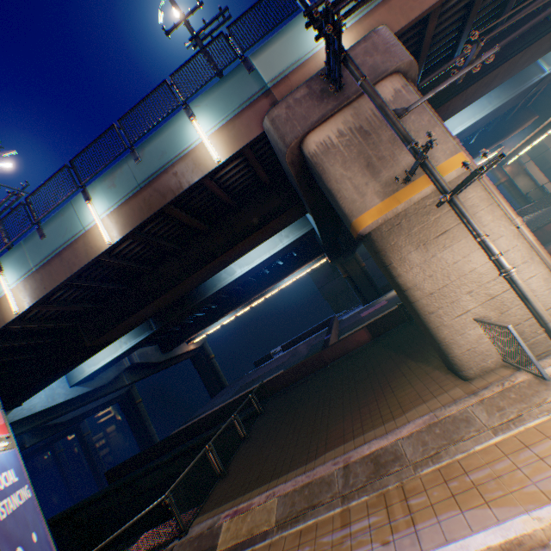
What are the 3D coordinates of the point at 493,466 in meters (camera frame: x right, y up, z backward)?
(3.54, -3.09, -4.46)

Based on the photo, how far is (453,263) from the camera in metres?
6.95

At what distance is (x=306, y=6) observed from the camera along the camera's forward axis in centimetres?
627

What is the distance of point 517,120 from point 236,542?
35573 mm

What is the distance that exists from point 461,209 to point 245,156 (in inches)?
274

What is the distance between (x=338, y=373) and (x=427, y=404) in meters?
7.14

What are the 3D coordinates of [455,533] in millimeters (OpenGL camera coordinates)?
(2508, -3585, -3830)

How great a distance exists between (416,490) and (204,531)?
5503 mm

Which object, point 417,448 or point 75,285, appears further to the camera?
point 75,285

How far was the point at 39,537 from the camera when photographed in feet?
20.9

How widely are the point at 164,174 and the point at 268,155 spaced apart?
153 inches

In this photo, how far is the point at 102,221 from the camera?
10.3m

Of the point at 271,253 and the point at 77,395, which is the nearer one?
the point at 271,253

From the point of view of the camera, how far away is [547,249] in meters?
14.0

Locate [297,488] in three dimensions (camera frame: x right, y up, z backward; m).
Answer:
(0.52, -5.03, -6.50)

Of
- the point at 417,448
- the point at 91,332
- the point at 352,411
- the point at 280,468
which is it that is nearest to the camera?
the point at 417,448

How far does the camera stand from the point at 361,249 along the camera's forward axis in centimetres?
4775

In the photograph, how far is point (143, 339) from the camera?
20.0 meters

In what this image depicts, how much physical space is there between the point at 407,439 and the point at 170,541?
6883mm

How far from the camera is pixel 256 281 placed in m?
29.7

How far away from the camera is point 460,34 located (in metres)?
9.99

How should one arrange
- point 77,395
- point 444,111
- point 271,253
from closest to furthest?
point 444,111
point 271,253
point 77,395
